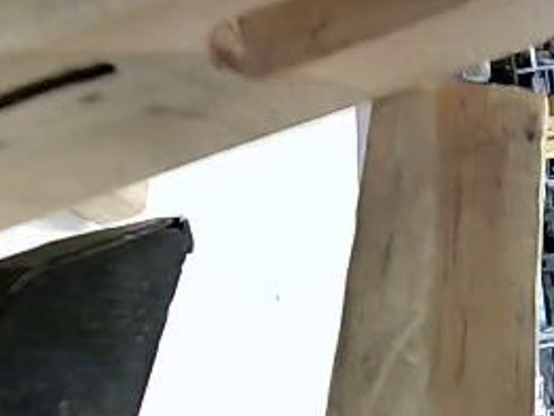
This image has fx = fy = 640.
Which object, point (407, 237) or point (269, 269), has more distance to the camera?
point (269, 269)
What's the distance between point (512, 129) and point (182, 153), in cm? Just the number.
5
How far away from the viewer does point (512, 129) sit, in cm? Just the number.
10
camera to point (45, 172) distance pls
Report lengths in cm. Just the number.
10
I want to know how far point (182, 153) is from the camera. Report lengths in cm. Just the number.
10
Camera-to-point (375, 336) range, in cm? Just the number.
9
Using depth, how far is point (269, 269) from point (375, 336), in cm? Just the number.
30
